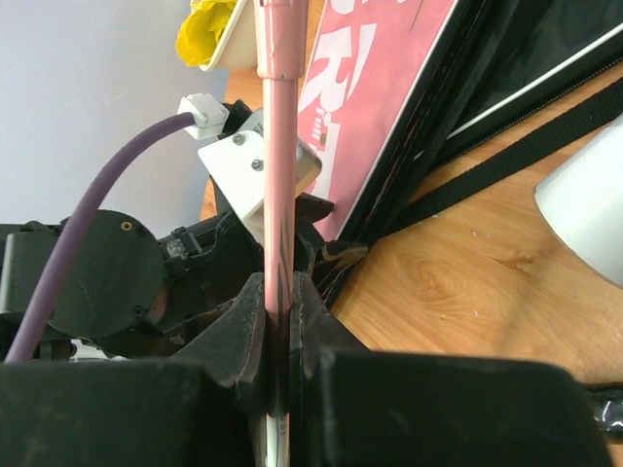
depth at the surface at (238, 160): 20.1 cm
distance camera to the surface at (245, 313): 10.1 cm
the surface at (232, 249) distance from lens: 25.4 cm
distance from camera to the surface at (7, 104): 61.6 cm
